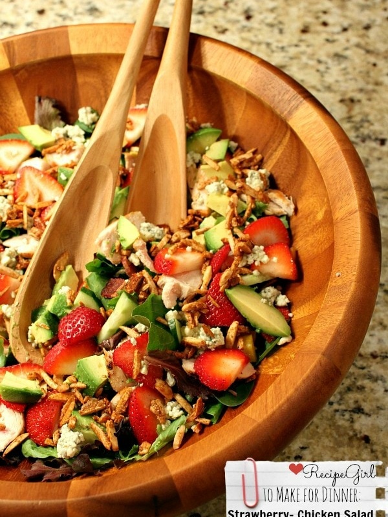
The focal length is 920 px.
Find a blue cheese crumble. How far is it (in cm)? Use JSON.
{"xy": [69, 443], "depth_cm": 58.1}
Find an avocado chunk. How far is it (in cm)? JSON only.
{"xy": [258, 311], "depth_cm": 60.6}
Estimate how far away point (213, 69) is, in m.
0.679
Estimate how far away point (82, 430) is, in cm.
59.4
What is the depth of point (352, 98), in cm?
79.8
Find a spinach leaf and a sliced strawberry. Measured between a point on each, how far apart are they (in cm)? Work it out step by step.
Spinach leaf: at (235, 394), depth ≈ 58.8 cm
Sliced strawberry: at (143, 413), depth ≈ 58.9 cm
Difference across the image ≈ 6.0 cm
Depth difference = 58.9 - 58.8 = 0.1 cm
Distance = √(difference across the image² + depth difference²) = √(6.0² + 0.1²) = 6.0 cm
